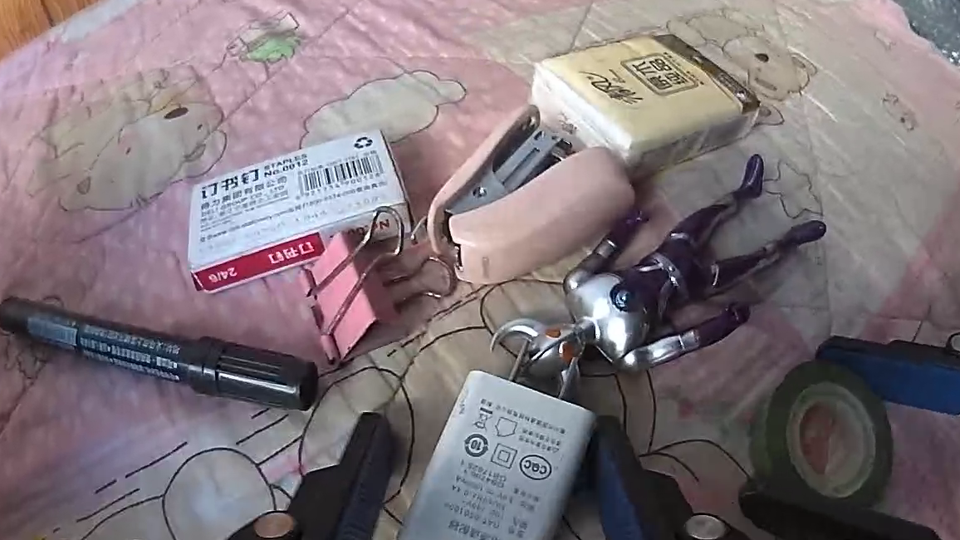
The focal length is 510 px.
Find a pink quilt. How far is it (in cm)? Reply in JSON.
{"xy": [408, 21], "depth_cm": 23.0}
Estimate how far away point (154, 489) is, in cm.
11.0
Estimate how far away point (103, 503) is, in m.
0.105
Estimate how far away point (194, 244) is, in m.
0.135
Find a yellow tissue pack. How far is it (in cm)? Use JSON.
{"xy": [647, 102], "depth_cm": 15.9}
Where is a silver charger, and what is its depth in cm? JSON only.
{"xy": [501, 484], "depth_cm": 10.2}
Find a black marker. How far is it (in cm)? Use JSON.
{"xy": [159, 356], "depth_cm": 12.0}
